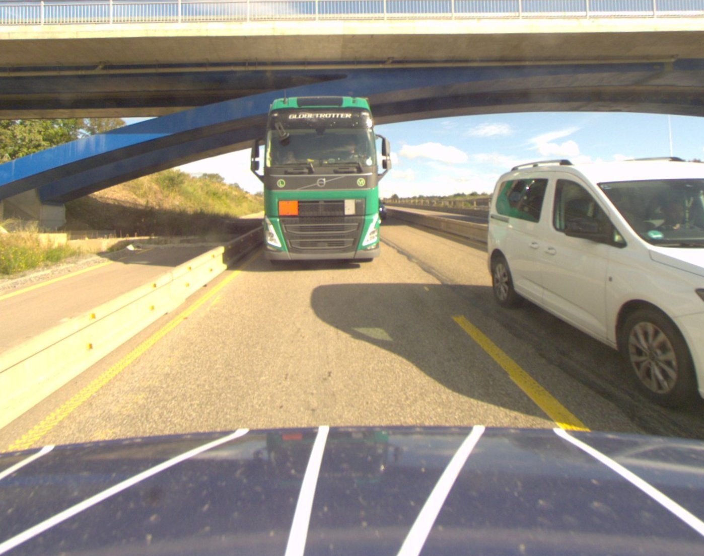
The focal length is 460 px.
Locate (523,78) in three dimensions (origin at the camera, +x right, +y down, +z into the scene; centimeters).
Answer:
(705, -824, 1822)

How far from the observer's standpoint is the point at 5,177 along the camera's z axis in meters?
17.2

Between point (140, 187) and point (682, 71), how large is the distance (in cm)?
3394

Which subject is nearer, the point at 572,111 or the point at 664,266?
the point at 664,266

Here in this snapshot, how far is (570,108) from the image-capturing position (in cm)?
2494

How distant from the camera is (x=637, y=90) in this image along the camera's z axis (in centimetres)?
2331

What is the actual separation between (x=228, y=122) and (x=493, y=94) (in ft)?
46.0

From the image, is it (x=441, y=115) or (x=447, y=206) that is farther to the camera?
(x=447, y=206)

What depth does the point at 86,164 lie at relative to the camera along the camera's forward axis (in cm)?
1812

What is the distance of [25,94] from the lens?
730 inches

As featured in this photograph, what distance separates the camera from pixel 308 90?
17.7m

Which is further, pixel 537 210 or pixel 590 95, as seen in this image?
pixel 590 95

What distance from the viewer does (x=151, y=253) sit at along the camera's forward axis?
13.9 m

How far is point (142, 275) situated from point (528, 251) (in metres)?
8.18

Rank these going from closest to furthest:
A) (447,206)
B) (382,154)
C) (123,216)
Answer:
1. (382,154)
2. (123,216)
3. (447,206)

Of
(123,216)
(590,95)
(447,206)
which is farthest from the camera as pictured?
(447,206)

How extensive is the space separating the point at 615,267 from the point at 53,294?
8.82m

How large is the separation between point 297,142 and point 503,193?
5.46 metres

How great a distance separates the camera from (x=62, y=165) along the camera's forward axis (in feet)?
58.4

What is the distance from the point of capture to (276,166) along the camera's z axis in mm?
10111

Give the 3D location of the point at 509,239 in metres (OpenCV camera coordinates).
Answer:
(1.88, -0.49, 5.65)

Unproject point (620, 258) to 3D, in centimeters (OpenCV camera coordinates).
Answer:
(232, -20, 417)

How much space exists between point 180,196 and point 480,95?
25600mm
